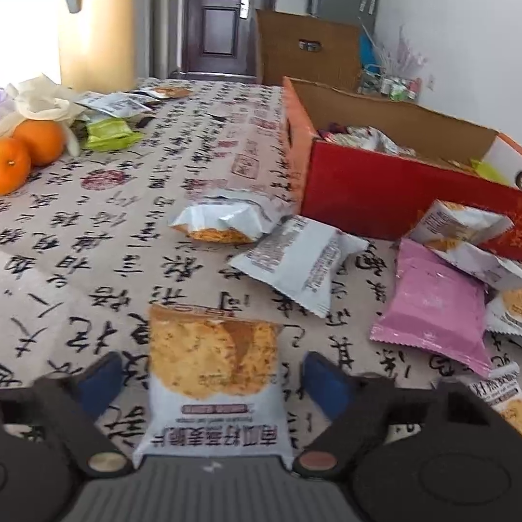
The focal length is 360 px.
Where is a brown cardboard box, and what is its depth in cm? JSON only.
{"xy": [336, 64], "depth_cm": 105.6}
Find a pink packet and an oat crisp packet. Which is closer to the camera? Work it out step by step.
Pink packet: at (435, 312), depth ≈ 16.9 cm
Oat crisp packet: at (215, 380), depth ≈ 13.6 cm
Compare the depths: 13.6 < 16.9
Closer: oat crisp packet
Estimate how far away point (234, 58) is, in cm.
412.8
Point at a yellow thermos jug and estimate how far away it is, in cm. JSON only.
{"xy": [97, 7], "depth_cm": 43.4}
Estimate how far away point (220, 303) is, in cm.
19.9
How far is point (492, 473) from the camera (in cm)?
4.3
